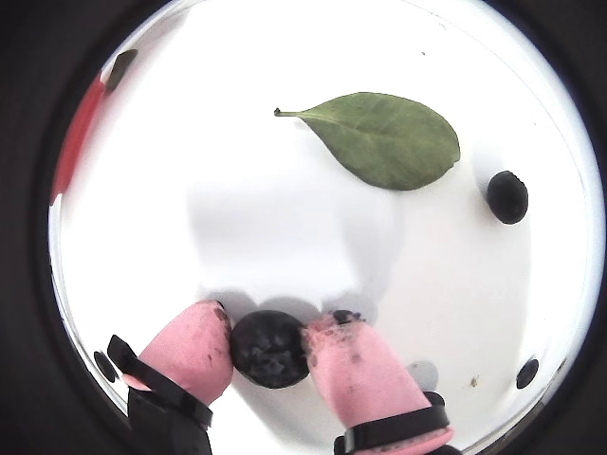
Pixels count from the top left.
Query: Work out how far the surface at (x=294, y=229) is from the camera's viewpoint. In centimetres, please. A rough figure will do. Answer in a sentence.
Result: The estimated depth of the surface at (x=294, y=229) from the camera is 12 centimeters.
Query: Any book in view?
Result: no
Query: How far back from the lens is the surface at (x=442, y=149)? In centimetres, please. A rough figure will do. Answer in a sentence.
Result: The surface at (x=442, y=149) has a depth from the camera of 12 centimeters.
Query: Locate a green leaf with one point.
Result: (x=384, y=139)
